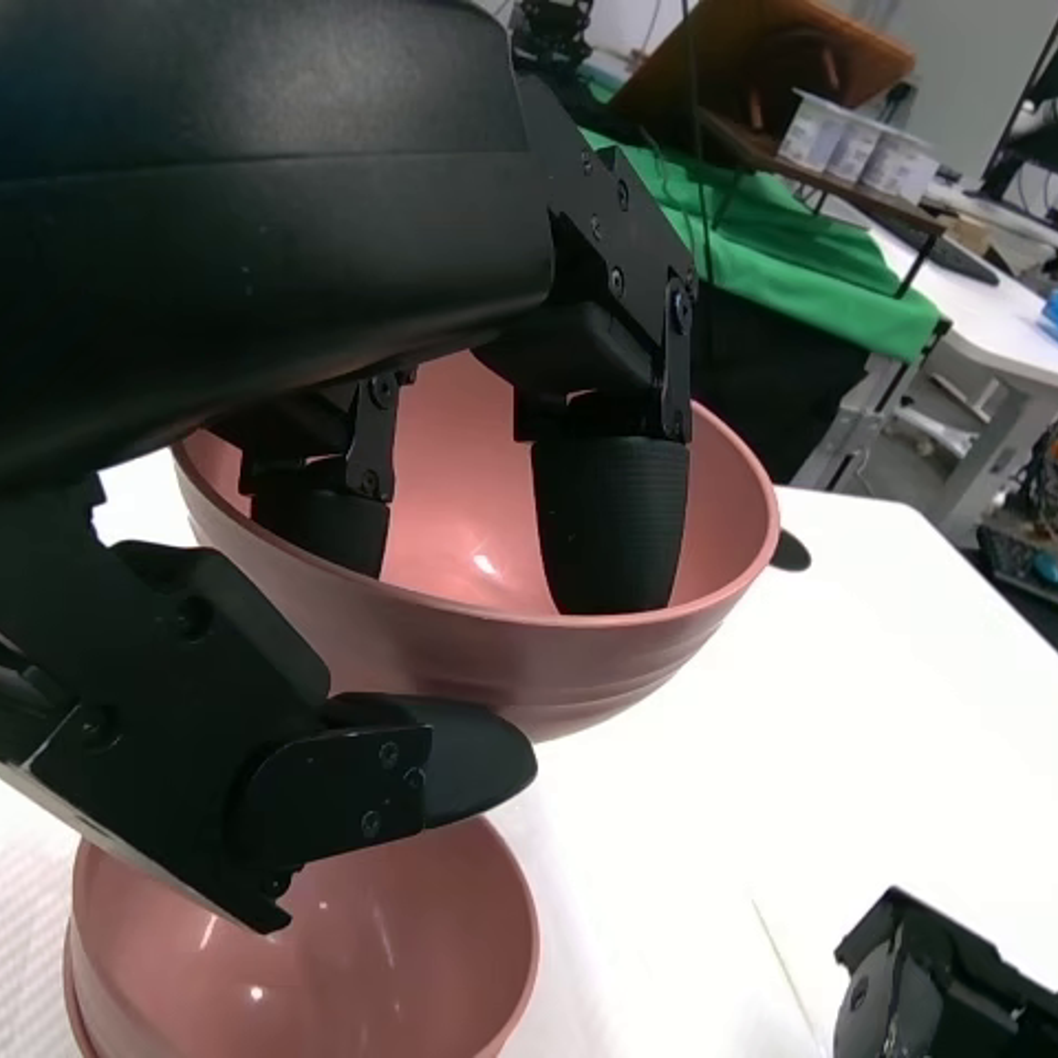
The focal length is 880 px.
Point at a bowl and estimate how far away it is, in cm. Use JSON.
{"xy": [408, 948], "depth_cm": 26.5}
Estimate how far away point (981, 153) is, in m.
1.187
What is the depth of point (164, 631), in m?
0.082
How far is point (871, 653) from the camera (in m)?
0.534
